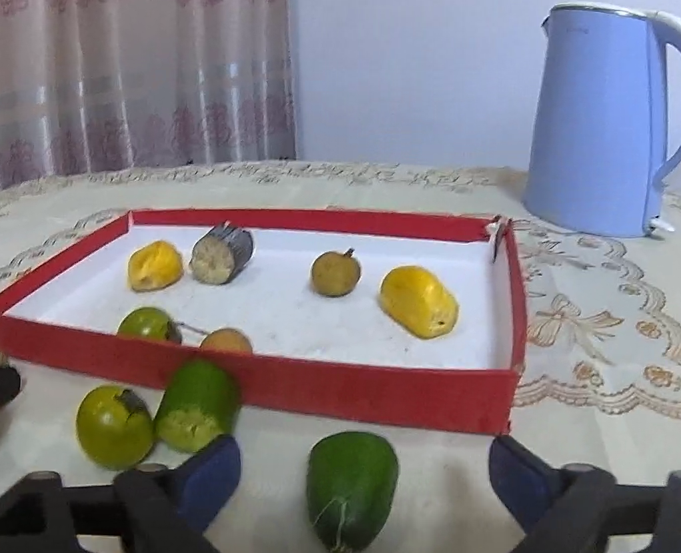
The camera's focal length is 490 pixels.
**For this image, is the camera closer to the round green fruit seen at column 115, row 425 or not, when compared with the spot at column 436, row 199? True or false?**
true

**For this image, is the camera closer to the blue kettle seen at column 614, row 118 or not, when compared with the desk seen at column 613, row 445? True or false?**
false

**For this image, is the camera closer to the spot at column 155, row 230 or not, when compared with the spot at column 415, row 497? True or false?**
false

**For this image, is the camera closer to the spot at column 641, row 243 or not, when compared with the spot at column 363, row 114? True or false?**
true

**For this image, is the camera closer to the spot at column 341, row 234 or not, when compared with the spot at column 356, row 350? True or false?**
false

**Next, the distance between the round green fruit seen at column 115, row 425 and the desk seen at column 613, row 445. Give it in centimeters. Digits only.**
21.2

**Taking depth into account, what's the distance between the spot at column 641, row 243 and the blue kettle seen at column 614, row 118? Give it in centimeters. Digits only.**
12.3

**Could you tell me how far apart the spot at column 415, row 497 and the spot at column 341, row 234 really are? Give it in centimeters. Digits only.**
24.0

